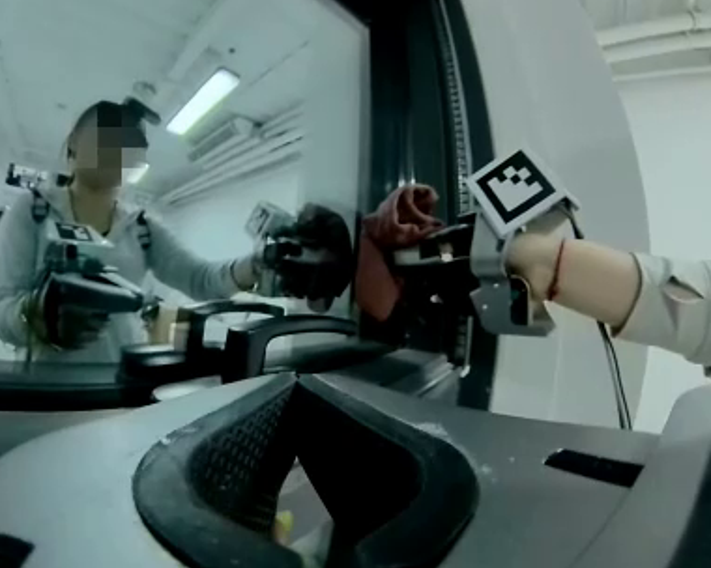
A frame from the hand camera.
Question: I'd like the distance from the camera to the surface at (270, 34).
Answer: 1.46 meters.

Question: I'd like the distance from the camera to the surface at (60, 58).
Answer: 1.09 meters.

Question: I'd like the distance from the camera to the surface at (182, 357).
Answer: 0.21 meters.

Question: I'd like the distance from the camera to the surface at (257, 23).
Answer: 1.34 meters.

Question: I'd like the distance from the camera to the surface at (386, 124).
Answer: 0.49 meters.

